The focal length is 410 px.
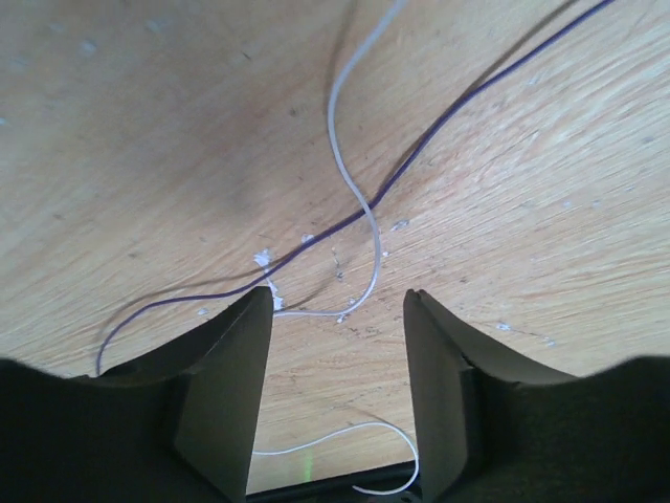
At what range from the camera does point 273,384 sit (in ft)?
0.813

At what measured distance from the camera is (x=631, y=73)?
0.409 ft

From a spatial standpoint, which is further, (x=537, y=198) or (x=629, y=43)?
(x=537, y=198)

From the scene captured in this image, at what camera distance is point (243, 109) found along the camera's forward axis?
14.1cm

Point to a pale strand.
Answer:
[367, 211]

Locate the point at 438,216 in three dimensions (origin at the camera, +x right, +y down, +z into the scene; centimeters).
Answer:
(4.1, -1.4, 16.3)

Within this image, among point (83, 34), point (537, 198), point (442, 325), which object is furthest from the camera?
point (537, 198)

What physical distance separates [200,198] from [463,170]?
103 millimetres

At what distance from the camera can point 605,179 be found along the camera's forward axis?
0.484 ft

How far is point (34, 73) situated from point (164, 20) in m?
0.053

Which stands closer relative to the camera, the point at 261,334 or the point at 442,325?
the point at 442,325

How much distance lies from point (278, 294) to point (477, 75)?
0.126 metres

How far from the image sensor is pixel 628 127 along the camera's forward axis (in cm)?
13.5

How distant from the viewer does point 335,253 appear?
0.587 feet

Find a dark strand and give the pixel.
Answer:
(450, 111)

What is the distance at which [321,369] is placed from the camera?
23.5 cm

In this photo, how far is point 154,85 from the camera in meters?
0.138

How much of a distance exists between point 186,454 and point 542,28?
141 millimetres

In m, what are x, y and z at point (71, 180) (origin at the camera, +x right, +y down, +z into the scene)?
(-0.107, -0.029, 0.165)
